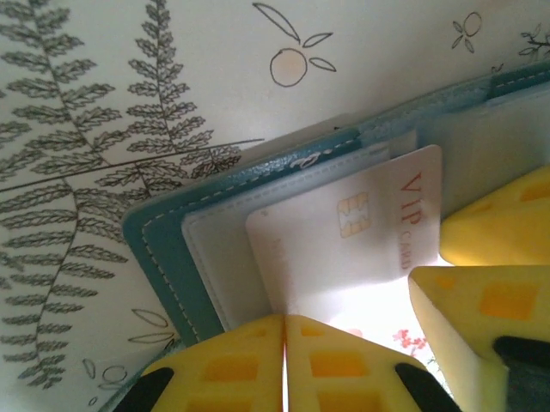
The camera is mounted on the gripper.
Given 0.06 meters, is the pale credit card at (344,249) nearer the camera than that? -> no
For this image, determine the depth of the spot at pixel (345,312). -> 0.10 meters
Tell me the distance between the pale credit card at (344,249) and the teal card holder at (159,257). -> 0.05 meters
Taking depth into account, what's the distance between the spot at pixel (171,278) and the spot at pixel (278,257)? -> 0.03 meters
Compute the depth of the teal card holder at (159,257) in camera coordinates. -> 0.08 meters
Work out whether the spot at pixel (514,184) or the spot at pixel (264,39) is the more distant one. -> the spot at pixel (514,184)
